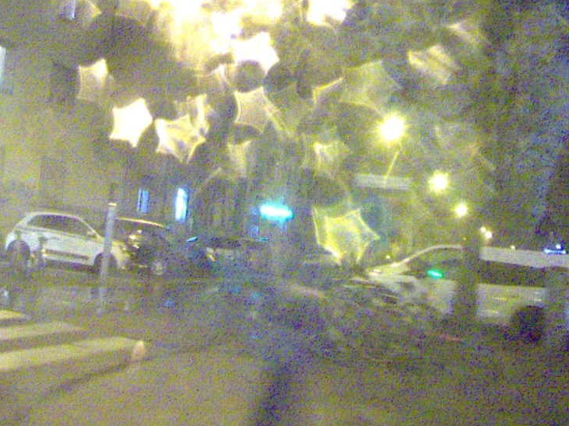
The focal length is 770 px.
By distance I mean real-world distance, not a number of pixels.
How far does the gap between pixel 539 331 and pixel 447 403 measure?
8539mm

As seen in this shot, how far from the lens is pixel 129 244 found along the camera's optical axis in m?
19.4

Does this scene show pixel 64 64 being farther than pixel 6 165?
Yes

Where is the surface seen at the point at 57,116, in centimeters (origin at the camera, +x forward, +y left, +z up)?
(2778, 854, 352)

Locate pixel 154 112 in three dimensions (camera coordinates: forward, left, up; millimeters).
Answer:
(36432, 6307, 4688)

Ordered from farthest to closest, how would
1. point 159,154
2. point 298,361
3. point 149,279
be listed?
point 159,154, point 149,279, point 298,361

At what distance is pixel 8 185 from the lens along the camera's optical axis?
25315mm

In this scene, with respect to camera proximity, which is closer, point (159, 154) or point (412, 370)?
point (412, 370)

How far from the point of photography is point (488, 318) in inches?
644

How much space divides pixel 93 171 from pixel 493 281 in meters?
19.0

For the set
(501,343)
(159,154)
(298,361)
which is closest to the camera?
(298,361)

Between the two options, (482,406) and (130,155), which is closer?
(482,406)

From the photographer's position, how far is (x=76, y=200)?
29.7 metres

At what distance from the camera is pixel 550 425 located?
7688mm

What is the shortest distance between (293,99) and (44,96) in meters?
32.3

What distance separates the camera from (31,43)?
25.9m

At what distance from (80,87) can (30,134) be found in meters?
3.68

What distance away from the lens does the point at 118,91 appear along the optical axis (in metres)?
32.6

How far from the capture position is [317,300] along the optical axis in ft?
17.5

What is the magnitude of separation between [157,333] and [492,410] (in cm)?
472

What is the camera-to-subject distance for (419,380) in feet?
30.9

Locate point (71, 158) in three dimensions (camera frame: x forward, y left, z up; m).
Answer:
(29.07, 8.34, 2.09)

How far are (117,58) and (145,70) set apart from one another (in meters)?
1.99
